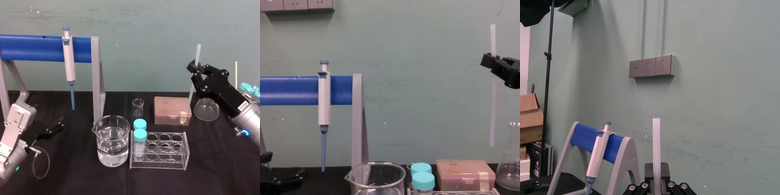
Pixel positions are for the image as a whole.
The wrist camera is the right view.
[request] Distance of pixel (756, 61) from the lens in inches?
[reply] Roughly 24.0 inches
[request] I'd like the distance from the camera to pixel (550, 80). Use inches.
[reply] Roughly 69.8 inches
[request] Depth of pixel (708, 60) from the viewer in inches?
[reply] Roughly 28.3 inches
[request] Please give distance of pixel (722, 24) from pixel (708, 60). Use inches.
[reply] Roughly 5.3 inches
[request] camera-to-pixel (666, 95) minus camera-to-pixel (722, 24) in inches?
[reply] Roughly 5.9 inches
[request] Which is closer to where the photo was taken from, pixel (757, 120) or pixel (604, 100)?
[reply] Pixel (757, 120)
